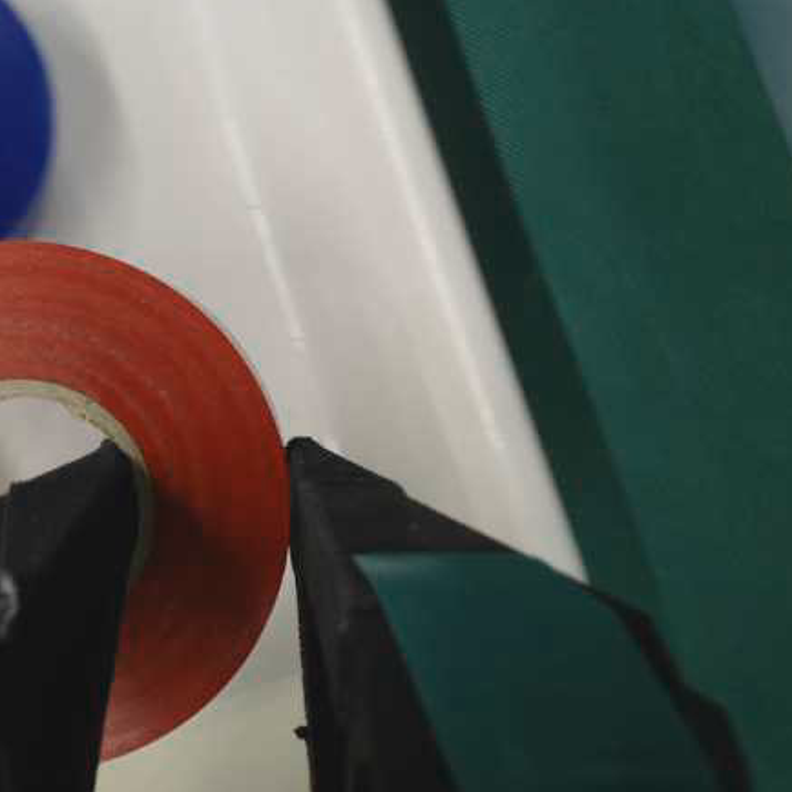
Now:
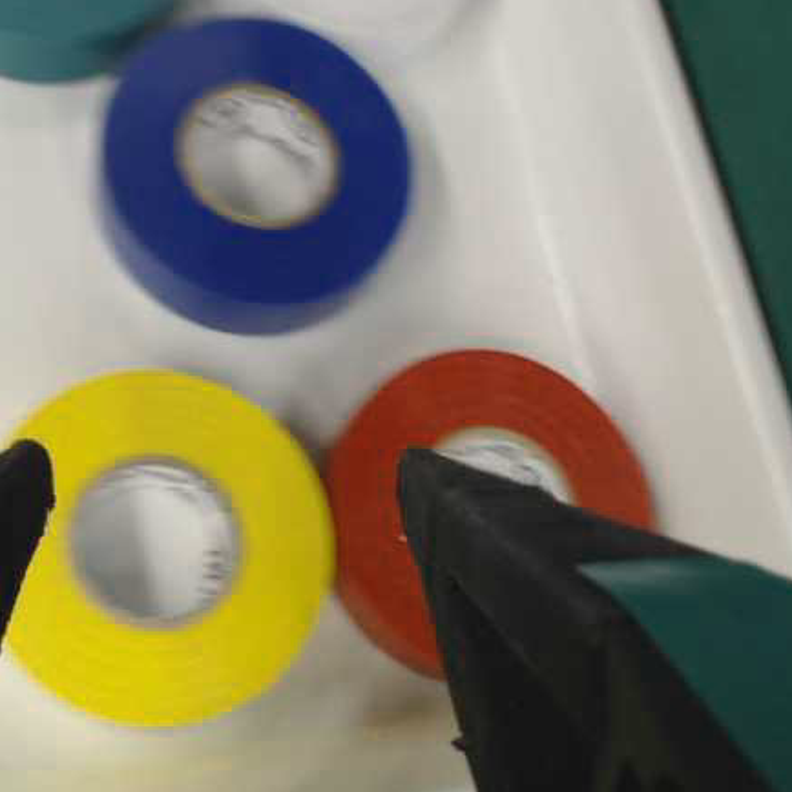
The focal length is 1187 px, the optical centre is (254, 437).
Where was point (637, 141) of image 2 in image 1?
[314, 26]
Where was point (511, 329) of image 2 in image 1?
[209, 266]
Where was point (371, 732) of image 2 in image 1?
hidden
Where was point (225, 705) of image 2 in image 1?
out of view
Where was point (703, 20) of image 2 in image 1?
out of view
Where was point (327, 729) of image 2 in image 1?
hidden
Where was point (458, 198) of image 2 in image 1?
[130, 115]
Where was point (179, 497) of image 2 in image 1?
out of view
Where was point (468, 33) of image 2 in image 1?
out of view
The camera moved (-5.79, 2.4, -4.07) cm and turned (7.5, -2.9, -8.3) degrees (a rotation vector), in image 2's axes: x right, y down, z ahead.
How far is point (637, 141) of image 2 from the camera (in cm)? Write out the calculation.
Same point in image 1: (314, 26)
Lens distortion: small
Corrected for the turn = (314, 26) rotated by (-7.5, 2.9, 8.3) degrees = (417, 208)
Shift in x = 417 - 637 = -220 px
Pixels from centre = 417 - 254 = 163 px
Depth = (focal length · move right - pixels from centre · move ahead) / shift = (1187 · (-5.79) - 163 · (-4.07)) / (-220) = (-6872.73 - (-663.41)) / (-220) = -6209.32 / (-220) = 28.2 cm
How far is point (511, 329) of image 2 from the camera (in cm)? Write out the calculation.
Same point in image 1: (209, 266)
Lens distortion: small
Corrected for the turn = (209, 266) rotated by (-7.5, 2.9, 8.3) degrees = (283, 422)
Shift in x = 283 - 511 = -228 px
Pixels from centre = 283 - 254 = 29 px
Depth = (focal length · move right - pixels from centre · move ahead) / shift = (1187 · (-5.79) - 29 · (-4.07)) / (-228) = (-6872.73 - (-118.03)) / (-228) = -6754.7 / (-228) = 29.6 cm
